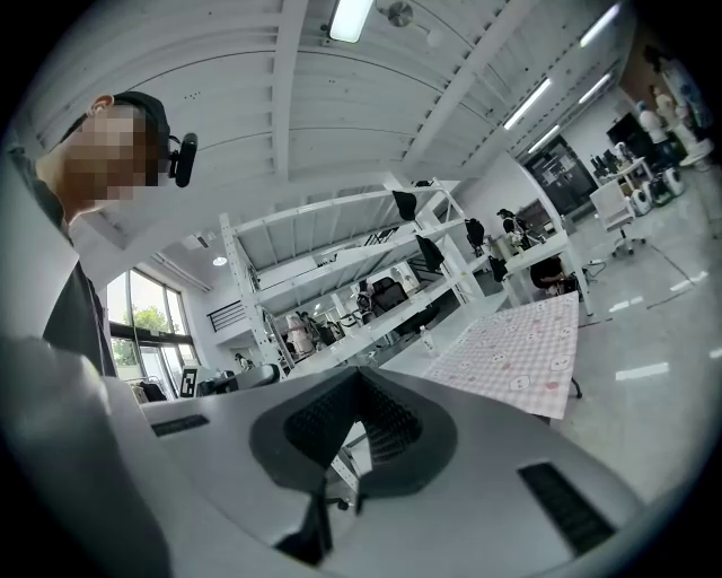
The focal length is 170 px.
Prompt: Depth reading at the tablecloth at [513, 355], in centimeters?
Response: 55 cm.

Prompt: Depth-wise, which is further back, the point at [232, 198] or the point at [504, 255]?
Response: The point at [504, 255].

Prompt: Could you estimate how far the point at [326, 228] is from the camera, in centimeters?
Response: 132 cm.

